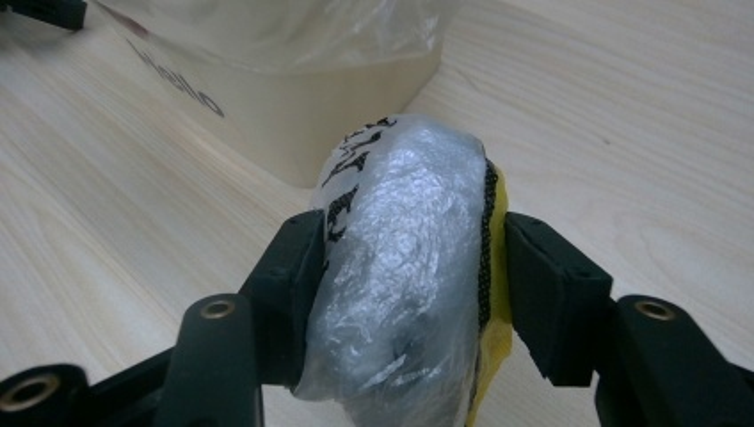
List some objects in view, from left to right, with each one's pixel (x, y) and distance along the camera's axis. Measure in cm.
- black plastic object: [212, 379], 6.4 cm
- black plastic object: [281, 289], 8.5 cm
- beige plastic container: [287, 125], 16.9 cm
- black plastic object: [561, 301], 8.7 cm
- black plastic object: [660, 369], 6.6 cm

